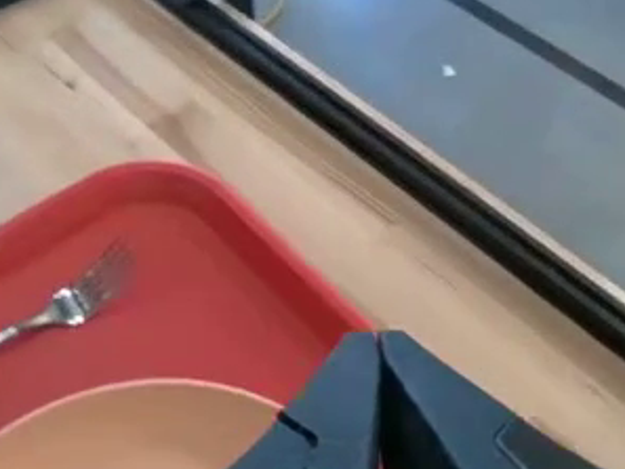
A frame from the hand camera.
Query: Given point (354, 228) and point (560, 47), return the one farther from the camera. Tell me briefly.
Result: Point (560, 47), I'd say.
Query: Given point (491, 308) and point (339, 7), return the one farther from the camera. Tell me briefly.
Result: Point (339, 7), I'd say.
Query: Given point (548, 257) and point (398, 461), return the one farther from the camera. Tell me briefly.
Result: Point (548, 257), I'd say.
